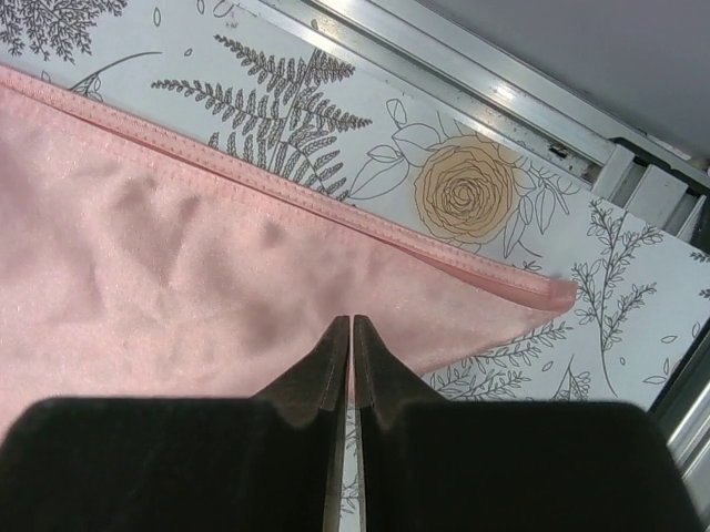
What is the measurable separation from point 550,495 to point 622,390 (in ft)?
0.644

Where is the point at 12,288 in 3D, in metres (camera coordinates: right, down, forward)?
(-0.130, 0.007, 0.163)

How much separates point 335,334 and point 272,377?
0.212 feet

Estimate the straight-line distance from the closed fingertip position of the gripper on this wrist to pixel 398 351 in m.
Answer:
0.036

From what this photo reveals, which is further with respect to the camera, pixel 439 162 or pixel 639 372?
pixel 639 372

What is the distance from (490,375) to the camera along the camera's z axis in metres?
0.185

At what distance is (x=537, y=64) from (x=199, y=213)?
15.5 centimetres

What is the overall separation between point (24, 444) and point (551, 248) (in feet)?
0.584

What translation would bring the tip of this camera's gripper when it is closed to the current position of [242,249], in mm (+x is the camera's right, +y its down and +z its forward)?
(-41, -27, 16)

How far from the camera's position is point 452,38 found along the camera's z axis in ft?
0.562

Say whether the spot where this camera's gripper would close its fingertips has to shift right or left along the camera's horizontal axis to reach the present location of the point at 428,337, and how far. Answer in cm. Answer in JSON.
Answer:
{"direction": "right", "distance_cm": 3.1}

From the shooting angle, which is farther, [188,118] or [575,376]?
[575,376]

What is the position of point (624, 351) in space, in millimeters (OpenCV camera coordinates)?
(116, 35, 187)

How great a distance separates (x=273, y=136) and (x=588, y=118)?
137 mm

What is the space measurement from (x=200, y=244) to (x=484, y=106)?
12.7cm

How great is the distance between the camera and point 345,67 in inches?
6.14

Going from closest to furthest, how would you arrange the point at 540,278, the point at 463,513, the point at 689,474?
the point at 463,513 < the point at 540,278 < the point at 689,474

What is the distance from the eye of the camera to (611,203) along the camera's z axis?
19.1 centimetres

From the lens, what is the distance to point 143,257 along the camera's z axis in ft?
0.533

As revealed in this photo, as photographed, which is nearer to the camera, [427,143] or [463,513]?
[463,513]

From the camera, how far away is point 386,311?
17.3 cm

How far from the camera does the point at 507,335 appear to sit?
0.589 ft

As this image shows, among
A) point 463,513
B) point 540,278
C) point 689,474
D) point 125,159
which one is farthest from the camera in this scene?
point 689,474

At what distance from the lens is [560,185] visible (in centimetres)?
17.0

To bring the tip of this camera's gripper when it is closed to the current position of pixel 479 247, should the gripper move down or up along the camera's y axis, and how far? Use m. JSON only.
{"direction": "up", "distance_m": 0.028}

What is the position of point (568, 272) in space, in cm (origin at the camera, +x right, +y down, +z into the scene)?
(8.7, 0.1, 17.8)

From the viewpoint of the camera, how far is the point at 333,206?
0.164 metres
